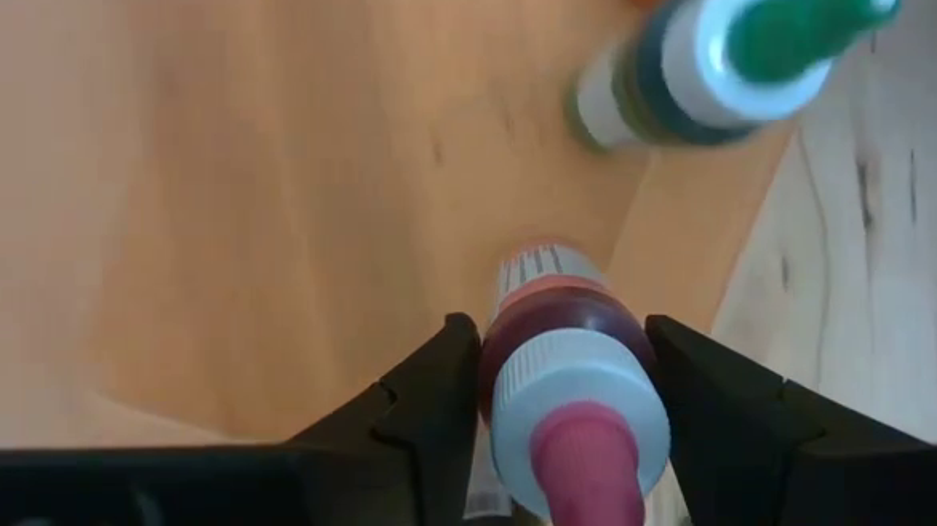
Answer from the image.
Relative to the claw's center line in the wrist camera, how far up or down is the green-topped bottle @ <721, 51>, in centimetres? Roughly is fine. Format: JSON Count up as positive. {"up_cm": 6}
Left or right of the claw is the green-topped bottle @ <721, 51>? Format: JSON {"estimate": "right"}
the pink-topped bottle @ <563, 394> less than 6 centimetres from the end effector fingertips
Format: JSON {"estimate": true}
